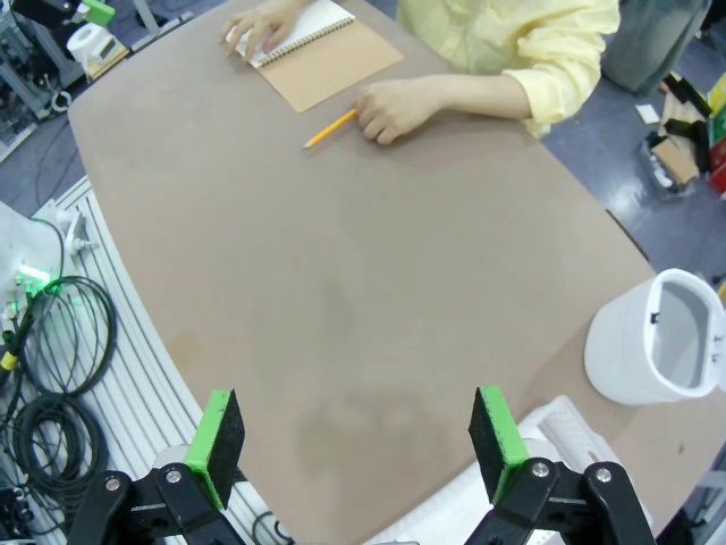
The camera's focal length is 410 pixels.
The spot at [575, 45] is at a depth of 490 millimetres.
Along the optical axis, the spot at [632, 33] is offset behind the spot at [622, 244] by 936 millimetres.
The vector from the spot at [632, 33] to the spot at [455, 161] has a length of 1833 millimetres.
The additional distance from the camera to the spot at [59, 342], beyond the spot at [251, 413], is 166 millimetres.
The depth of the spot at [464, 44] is 611 millimetres.
